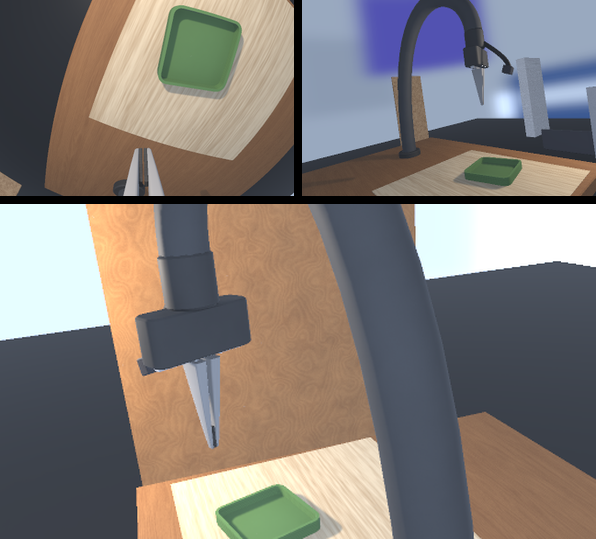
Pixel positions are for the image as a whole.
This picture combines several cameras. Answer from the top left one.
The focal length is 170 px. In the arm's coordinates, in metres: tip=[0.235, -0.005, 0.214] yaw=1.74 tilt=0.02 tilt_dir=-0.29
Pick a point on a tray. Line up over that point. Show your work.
Tray: pixel (198, 49)
Going straight down, the gripper lands at: (142, 68)
Offset right in the image ≈ 0.091 m
Offset up in the image ≈ 0.032 m
Image right, in the arm's axes = (cos(yaw), sin(yaw)) = (cos(1.74), sin(1.74)) = (-0.168, 0.986)
Image up, in the arm's axes = (-sin(yaw), cos(yaw)) = (-0.986, -0.168)
Move = offset right · image right + offset up · image up = 0.091 · (-0.168, 0.986) + 0.032 · (-0.986, -0.168) = (-0.047, 0.084) m
Goal = tip + move = (0.235, -0.005) + (-0.047, 0.084) = (0.188, 0.079) m
Length of the move = √((-0.047)² + 0.084²) = 0.096 m
Lined up before the move (within 0.02 m)? 0.096 ≥ 0.02, so no
